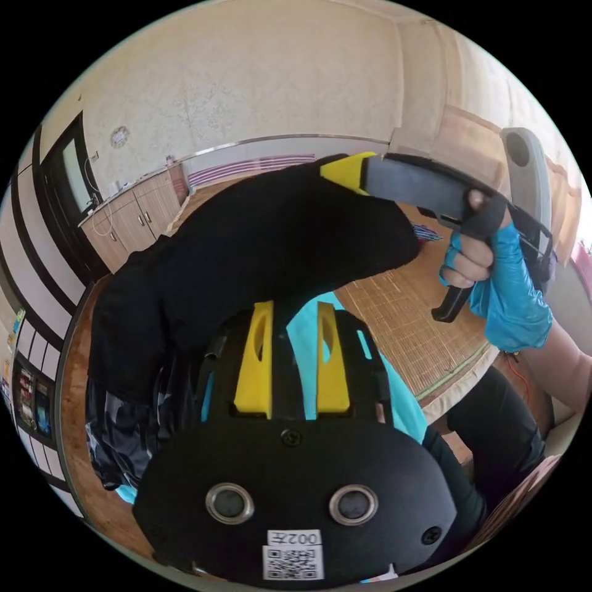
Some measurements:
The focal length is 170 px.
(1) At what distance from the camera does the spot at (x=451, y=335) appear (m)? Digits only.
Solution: 0.393
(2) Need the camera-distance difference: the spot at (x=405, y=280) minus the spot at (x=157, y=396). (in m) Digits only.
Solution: 0.317
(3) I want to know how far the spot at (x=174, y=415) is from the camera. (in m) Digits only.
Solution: 0.209
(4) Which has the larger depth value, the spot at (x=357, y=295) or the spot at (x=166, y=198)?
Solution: spot at (x=166, y=198)
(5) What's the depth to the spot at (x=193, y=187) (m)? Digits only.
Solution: 1.599
